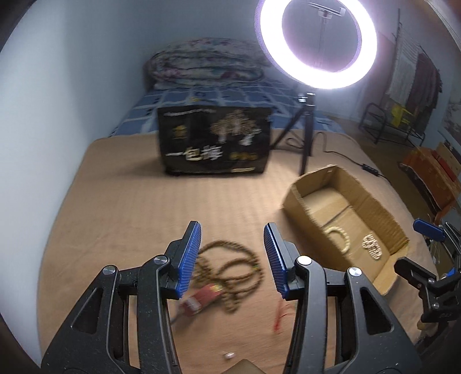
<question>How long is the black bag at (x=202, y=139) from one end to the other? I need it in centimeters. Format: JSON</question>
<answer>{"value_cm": 22.8}</answer>
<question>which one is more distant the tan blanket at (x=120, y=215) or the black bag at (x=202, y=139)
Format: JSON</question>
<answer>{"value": "black bag"}</answer>
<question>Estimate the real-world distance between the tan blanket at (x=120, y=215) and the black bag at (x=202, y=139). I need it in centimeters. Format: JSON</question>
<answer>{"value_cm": 22.2}</answer>
